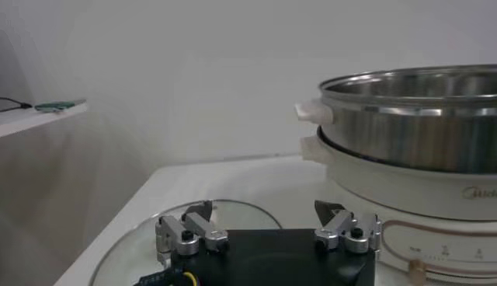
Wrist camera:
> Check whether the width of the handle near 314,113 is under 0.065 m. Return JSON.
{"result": true}
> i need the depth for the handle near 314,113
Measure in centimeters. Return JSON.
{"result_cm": 32.8}
